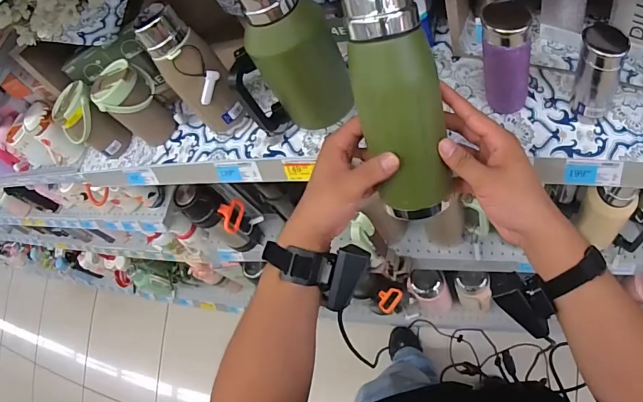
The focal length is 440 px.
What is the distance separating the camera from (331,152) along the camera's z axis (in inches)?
17.29

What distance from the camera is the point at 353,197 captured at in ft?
1.321

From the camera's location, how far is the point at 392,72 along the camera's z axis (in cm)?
35.3

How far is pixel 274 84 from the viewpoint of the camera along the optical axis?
21.04 inches

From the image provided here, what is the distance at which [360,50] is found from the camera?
0.356 metres

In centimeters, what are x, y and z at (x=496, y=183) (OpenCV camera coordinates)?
(15.8, -1.8, 37.5)

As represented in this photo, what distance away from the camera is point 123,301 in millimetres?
1879

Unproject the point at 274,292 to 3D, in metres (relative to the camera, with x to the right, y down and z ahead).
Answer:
(-0.048, 0.089, 0.426)

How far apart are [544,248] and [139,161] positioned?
26.19 inches

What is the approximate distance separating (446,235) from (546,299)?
0.603 metres

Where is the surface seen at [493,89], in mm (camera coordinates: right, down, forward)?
(209, -143, 505)

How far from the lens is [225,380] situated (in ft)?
1.341

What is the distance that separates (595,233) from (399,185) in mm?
602

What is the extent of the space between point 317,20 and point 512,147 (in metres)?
0.272

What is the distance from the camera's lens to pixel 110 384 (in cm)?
180.7

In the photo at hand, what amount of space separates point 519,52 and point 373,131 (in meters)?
0.200

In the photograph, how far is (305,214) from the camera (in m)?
0.432
